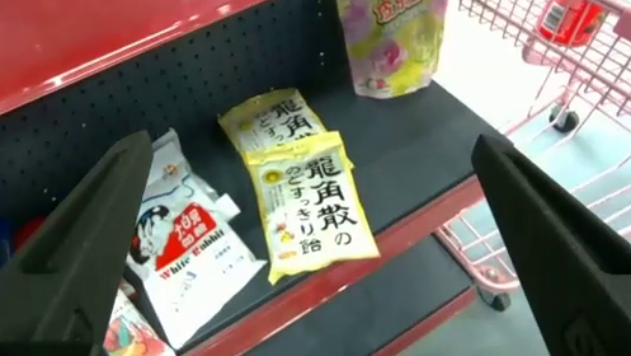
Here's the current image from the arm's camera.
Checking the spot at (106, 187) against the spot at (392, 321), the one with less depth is the spot at (106, 187).
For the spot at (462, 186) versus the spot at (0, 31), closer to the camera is the spot at (0, 31).
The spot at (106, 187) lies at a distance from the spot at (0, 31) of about 9.0 cm.
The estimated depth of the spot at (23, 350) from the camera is 6.2 cm.
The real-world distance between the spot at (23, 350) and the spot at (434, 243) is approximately 91.8 cm.
